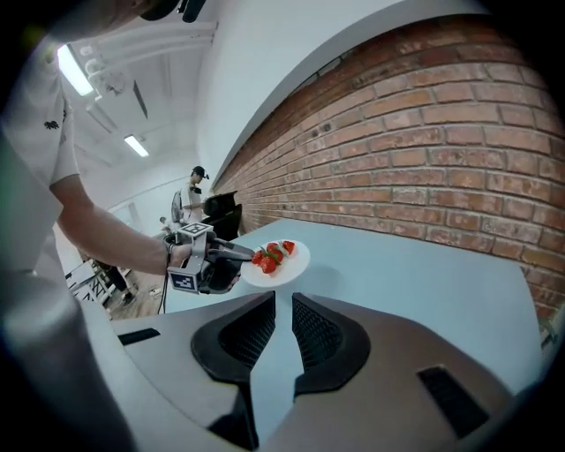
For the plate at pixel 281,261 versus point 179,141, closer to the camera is the plate at pixel 281,261.
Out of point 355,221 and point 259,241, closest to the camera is point 355,221.
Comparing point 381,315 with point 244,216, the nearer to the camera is point 381,315.
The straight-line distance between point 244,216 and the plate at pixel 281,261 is 167.0 cm.
